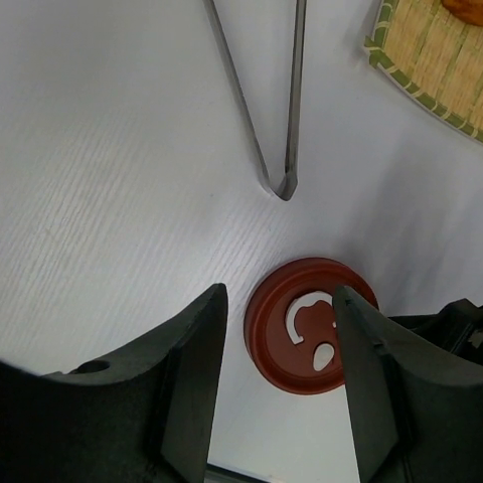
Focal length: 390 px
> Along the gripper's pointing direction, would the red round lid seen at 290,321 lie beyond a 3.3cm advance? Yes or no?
yes
